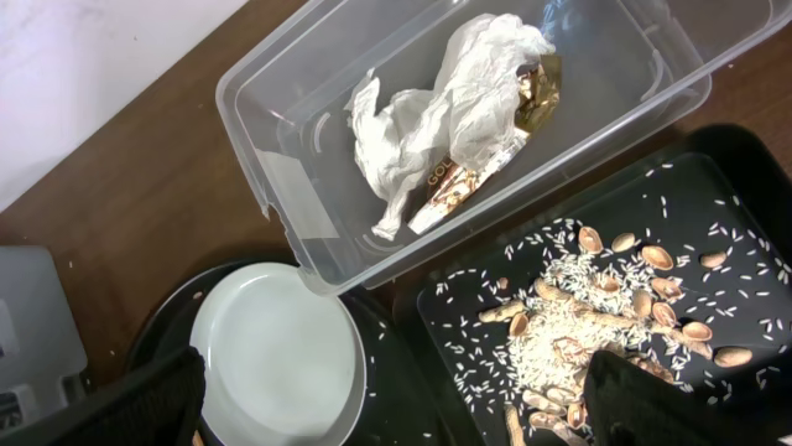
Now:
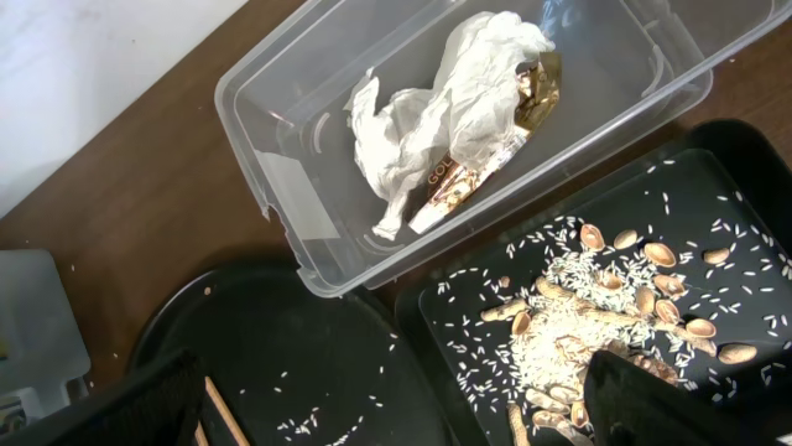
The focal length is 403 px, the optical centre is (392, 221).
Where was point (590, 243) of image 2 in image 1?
[588, 245]
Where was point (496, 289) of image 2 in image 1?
[494, 290]
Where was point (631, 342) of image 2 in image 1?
[628, 344]
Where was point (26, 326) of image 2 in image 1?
[23, 322]
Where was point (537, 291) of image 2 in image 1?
[535, 293]
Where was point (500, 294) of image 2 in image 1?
[498, 295]
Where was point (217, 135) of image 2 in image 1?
[217, 134]
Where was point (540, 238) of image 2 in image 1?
[538, 240]
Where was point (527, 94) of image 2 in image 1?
[528, 96]
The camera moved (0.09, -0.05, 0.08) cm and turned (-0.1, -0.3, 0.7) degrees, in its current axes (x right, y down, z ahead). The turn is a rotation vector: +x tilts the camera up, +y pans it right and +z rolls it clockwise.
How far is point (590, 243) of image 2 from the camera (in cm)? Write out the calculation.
Same point in image 1: (588, 245)
Lens distortion: small
With the camera's turn undone = (588, 245) rotated by (0.1, 0.3, -0.7) degrees = (591, 242)
Parallax in x = 591 − 590 = 1 px, too small to triangulate
Depth by eye ≈ 30.6 cm
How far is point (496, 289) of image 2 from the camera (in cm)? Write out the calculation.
Same point in image 1: (494, 290)
Lens distortion: small
With the camera's turn undone = (494, 290) rotated by (0.1, 0.3, -0.7) degrees = (497, 288)
Parallax in x = 497 − 496 = 1 px, too small to triangulate
Depth by eye ≈ 32.6 cm
